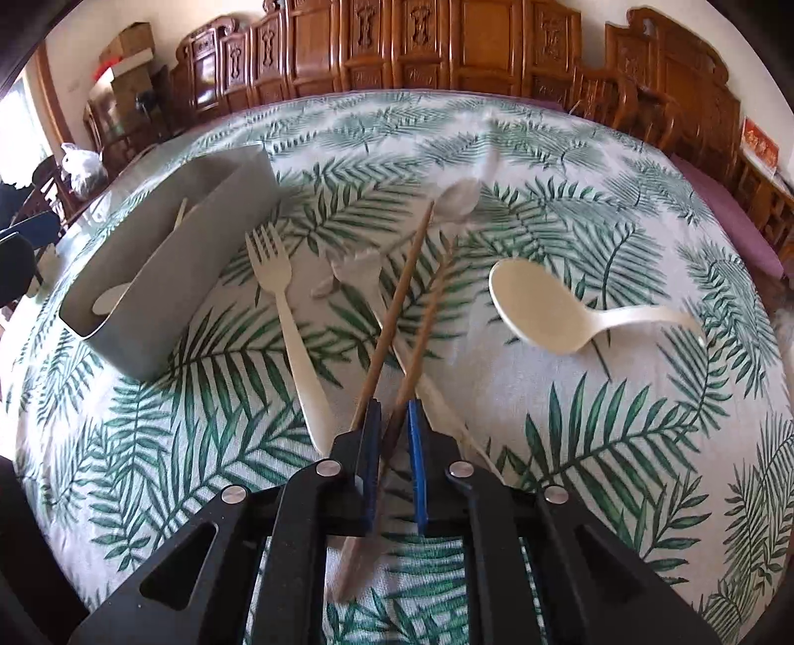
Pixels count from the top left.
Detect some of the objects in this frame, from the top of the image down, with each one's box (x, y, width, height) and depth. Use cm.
- white plastic spoon: [311, 149, 189, 150]; 21.0 cm
- white plastic fork: [246, 224, 91, 233]; 18.9 cm
- white plastic fork: [328, 249, 177, 235]; 17.6 cm
- white plastic spoon: [489, 258, 216, 97]; 13.3 cm

